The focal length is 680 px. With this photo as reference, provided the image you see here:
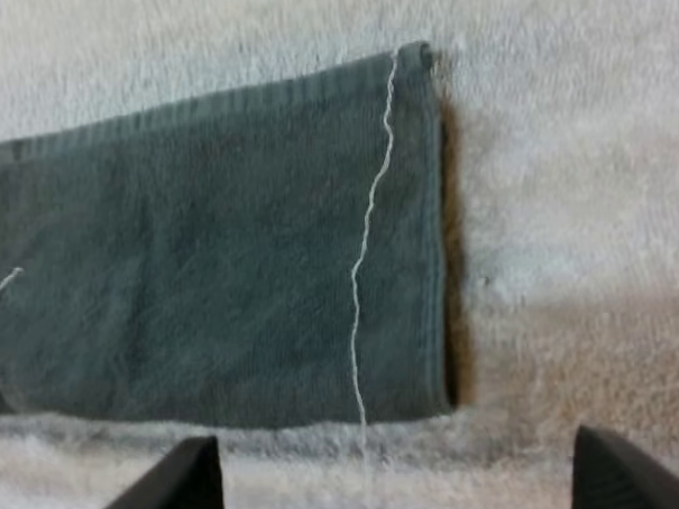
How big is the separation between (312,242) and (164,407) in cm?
9.5

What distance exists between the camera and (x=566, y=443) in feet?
0.732

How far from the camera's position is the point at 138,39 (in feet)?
1.101

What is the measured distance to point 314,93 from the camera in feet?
0.922

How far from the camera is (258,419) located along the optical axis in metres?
0.267

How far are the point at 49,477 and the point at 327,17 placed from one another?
23.9 cm

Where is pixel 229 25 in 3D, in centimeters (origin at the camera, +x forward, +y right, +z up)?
(31.0, -4.9, 10.2)

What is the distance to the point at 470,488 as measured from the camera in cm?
23.4

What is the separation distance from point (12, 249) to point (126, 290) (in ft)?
0.263

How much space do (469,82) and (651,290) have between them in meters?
0.098

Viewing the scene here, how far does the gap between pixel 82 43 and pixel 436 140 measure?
0.666 ft

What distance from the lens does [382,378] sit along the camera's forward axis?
0.814ft

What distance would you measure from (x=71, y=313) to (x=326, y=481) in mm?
146

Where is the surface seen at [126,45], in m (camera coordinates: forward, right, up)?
(0.339, -0.103, 0.101)

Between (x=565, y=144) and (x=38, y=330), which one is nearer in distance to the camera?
(x=565, y=144)

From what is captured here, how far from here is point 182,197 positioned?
0.299m

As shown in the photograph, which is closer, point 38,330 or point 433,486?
point 433,486

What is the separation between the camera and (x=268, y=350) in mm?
268

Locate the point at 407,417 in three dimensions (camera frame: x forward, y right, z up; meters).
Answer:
(0.243, 0.024, -0.058)

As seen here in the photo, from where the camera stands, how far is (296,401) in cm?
26.1
